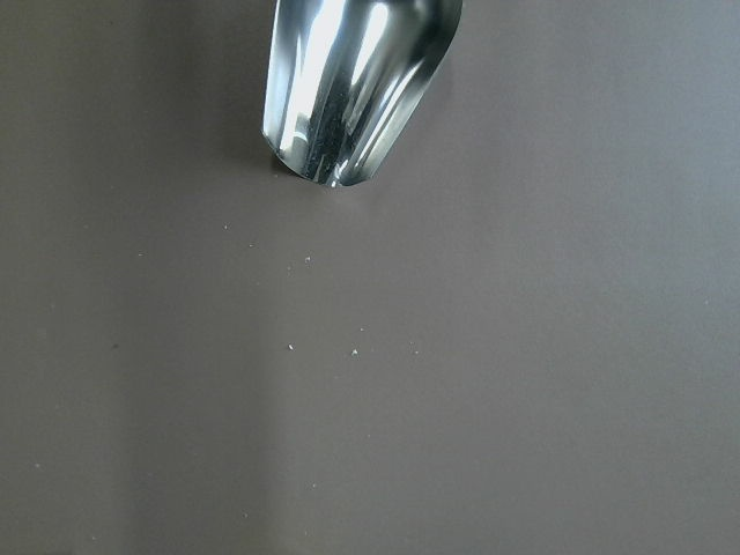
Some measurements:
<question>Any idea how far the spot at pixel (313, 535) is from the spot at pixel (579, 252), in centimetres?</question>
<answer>About 24 centimetres.</answer>
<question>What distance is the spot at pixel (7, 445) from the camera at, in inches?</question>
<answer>About 13 inches.</answer>
